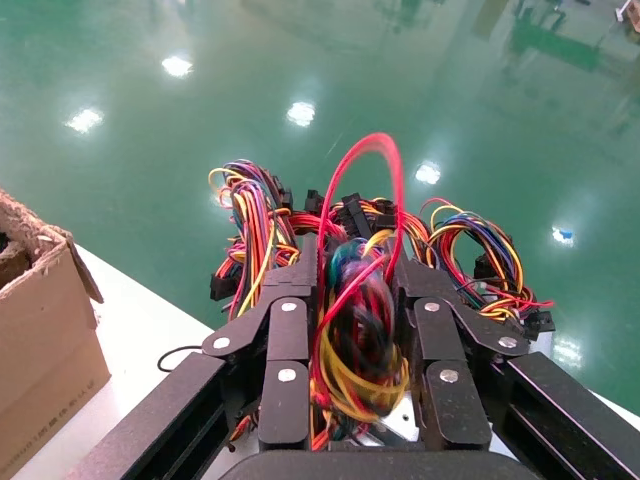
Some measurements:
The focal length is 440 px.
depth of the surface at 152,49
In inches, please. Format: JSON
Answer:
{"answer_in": 93.8}
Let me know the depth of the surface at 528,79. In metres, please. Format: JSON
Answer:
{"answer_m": 2.966}
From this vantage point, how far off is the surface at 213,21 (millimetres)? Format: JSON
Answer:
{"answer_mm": 2758}
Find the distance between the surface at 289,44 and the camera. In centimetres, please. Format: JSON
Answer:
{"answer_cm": 276.4}
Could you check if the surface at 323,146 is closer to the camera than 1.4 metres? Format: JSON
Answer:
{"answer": false}
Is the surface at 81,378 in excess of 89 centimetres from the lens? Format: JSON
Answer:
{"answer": false}
